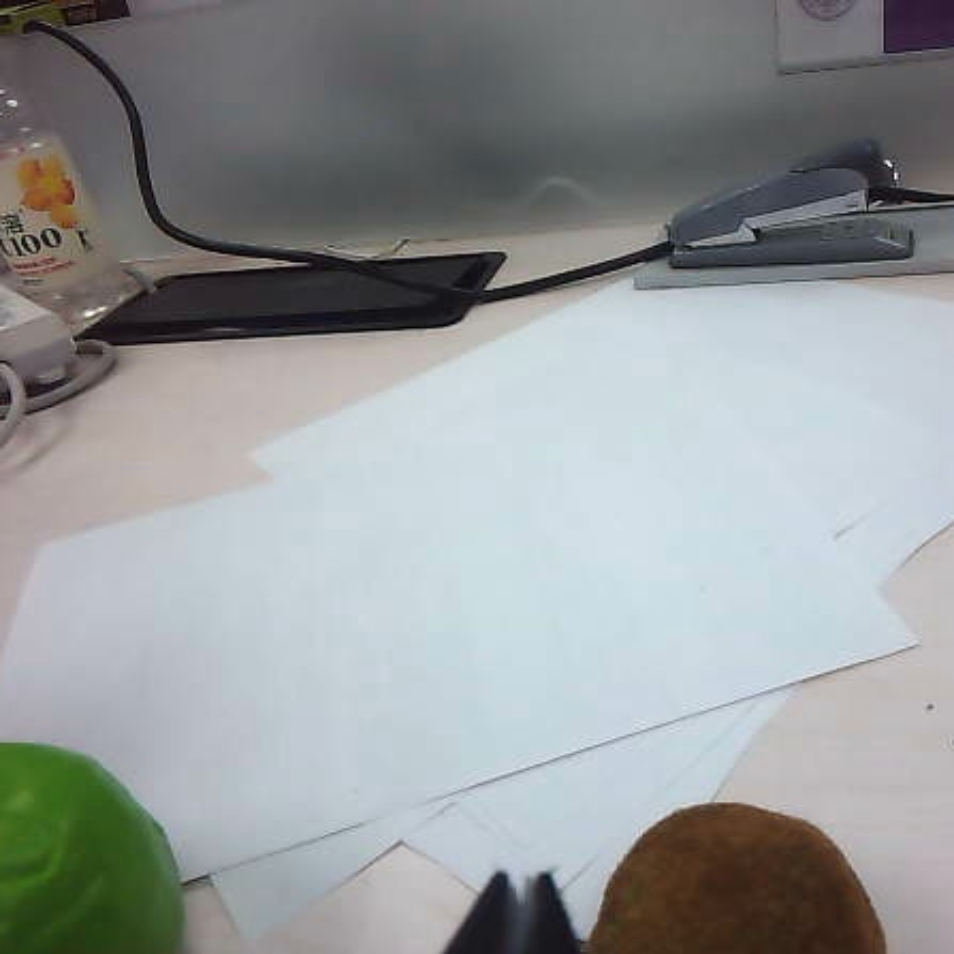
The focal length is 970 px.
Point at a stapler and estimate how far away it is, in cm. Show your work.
Position in the image: (803, 223)
Edges: (796, 160), (802, 277)
Apparent size = sqrt((802 - 796)^2 + (277 - 160)^2) = 117 px
Actual size: about 6.4 cm
Distance from the camera = focal length * actual size / apparent size = 970 * 6.4 / 117 = 53.1 cm
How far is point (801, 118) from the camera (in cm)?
59.5
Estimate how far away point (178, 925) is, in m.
0.23
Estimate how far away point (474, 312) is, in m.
0.57
